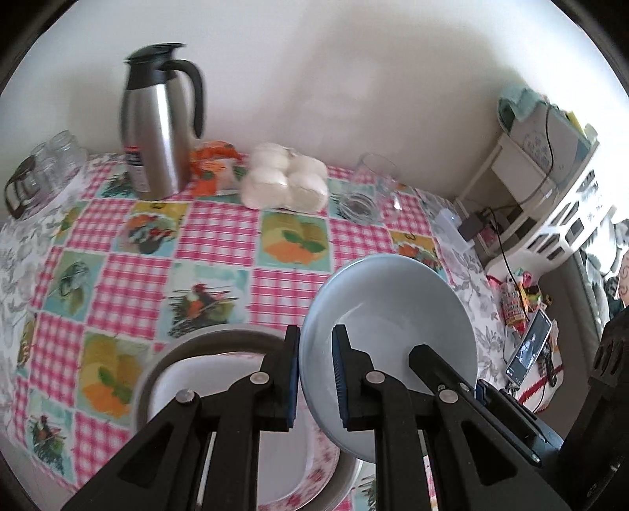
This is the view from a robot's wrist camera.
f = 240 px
### I need to know: is the spot at pixel x=115, y=362 nearer the camera than the spot at pixel x=265, y=112 is? Return a boolean.
true

### How far is the spot at pixel x=365, y=158 from where the picture was taken?
That's 15.2 inches.

### Check whether the distance from the camera to the spot at pixel x=468, y=322 exceeds 2 inches. Return a boolean.
true

### I'd like to know the distance between the spot at pixel x=470, y=232 and the spot at pixel x=468, y=322.
~17.3 inches

### Work out how far the spot at pixel x=214, y=126 is from the spot at pixel x=265, y=112.
They're about 4.8 inches apart.

### am i right that the spot at pixel x=214, y=126 is further from camera than the spot at pixel x=333, y=63
Return a boolean.
true

